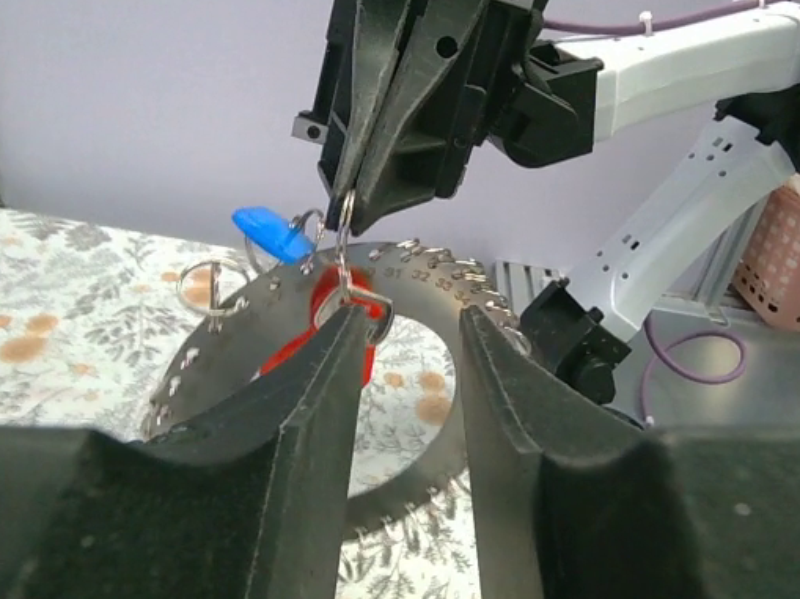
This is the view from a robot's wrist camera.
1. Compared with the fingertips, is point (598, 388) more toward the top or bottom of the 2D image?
bottom
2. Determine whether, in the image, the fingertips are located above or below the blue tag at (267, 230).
below
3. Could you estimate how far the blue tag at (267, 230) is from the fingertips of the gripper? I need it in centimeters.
about 6.1 cm
